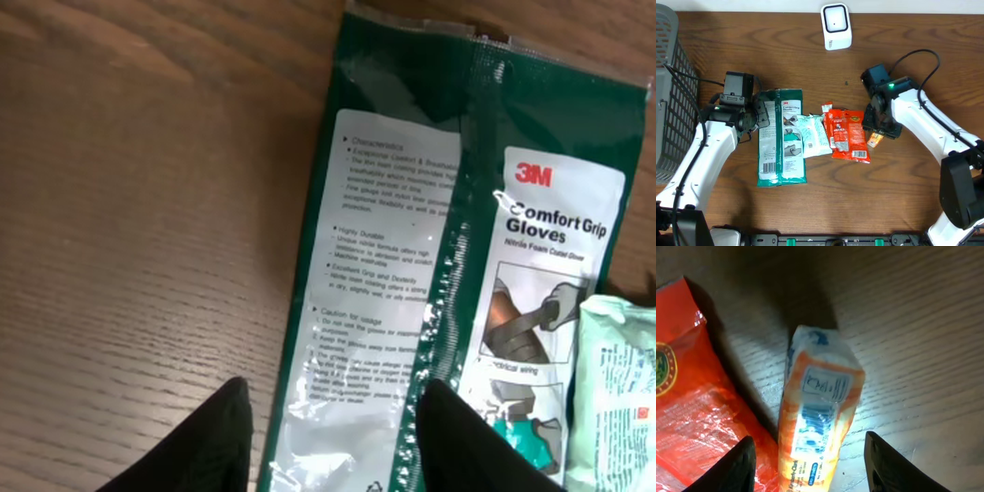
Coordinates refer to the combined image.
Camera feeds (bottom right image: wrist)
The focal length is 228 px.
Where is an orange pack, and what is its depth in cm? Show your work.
Position in the image: (817, 407)
Endpoints: (780, 410), (852, 420)
Apparent size = √((852 - 780)² + (420 - 410)²) = 73 px
Actual size ≈ 3.1 cm
Depth = focal length · actual size / apparent size = 228 · 3.1 / 73 = 9.7 cm
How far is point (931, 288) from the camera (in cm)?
12.3
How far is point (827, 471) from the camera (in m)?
0.105
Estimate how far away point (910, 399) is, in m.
0.152
